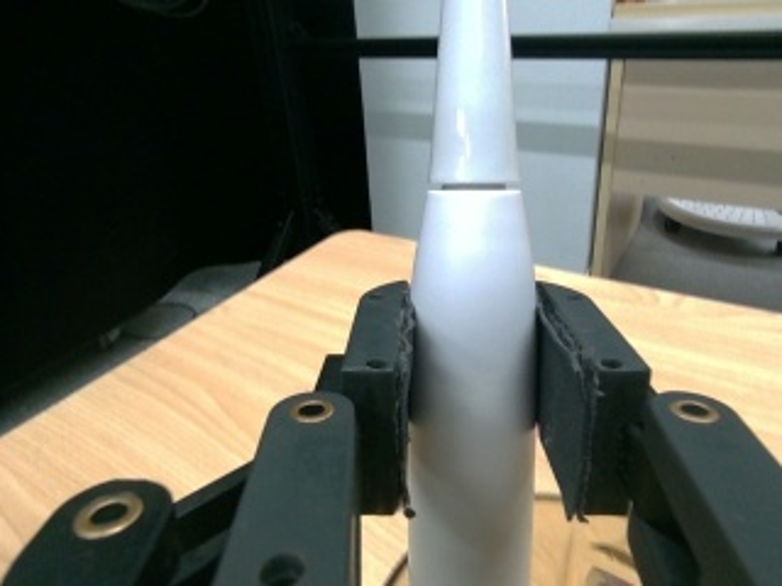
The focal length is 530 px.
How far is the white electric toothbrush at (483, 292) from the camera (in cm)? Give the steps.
Real size ≈ 2.3 cm
Edge pixels: (411, 292), (533, 292)
Size in the image = 533 − 411 = 122 px
Distance from the camera = focal length × real size / size in the image = 530 × 2.3 / 122 = 10.0 cm
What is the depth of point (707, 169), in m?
1.214
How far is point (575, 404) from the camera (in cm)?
7.9
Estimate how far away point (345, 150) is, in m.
1.314
